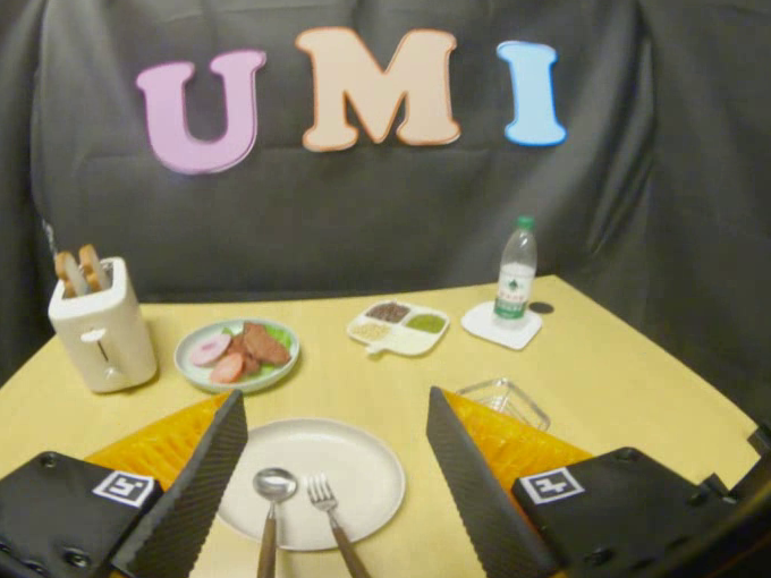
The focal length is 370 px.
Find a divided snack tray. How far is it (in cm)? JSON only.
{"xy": [400, 326], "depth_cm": 66.3}
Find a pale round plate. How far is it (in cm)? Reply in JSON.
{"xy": [305, 445], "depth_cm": 37.1}
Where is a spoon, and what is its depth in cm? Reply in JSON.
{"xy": [274, 482], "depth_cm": 30.8}
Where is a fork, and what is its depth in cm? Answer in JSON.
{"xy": [320, 493], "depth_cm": 30.1}
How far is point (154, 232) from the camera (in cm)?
79.1
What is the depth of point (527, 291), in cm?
59.9
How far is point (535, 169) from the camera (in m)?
0.82
